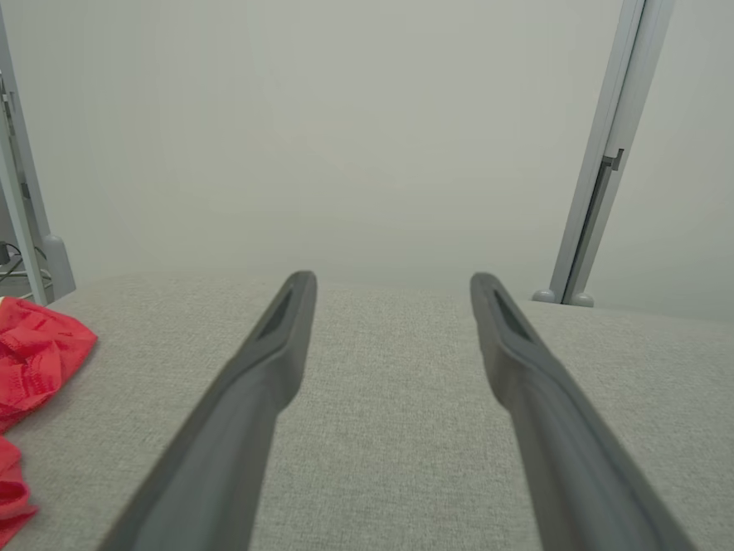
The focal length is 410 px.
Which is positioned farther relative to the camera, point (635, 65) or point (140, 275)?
point (635, 65)

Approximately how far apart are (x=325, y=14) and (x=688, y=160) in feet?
2.003

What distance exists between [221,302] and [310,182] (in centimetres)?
35.2

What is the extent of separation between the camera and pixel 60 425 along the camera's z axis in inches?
10.68

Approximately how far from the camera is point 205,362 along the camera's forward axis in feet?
1.068

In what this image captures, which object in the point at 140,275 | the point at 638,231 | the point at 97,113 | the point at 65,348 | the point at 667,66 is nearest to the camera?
the point at 65,348

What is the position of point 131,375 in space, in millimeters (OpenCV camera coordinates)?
(-172, 73, 314)

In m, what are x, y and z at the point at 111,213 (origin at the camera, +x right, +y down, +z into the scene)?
(-0.484, -0.118, 0.805)

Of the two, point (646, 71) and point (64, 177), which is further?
point (64, 177)

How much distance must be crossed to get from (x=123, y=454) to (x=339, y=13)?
23.84 inches

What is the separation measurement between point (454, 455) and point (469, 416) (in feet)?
0.114

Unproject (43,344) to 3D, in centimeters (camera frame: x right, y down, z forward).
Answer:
(-22.8, 4.9, 30.3)

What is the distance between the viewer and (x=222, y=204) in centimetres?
75.7

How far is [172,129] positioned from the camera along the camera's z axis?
0.708 metres

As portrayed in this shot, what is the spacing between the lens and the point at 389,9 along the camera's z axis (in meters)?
0.573

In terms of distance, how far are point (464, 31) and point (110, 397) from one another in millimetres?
609

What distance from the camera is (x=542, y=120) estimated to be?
601 mm

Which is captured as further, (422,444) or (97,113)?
(97,113)

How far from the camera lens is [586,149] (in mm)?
609

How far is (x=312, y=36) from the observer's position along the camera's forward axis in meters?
0.607

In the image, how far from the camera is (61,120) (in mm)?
736

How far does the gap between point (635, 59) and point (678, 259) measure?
0.347 m

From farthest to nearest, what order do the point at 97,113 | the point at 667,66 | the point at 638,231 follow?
the point at 97,113
the point at 638,231
the point at 667,66
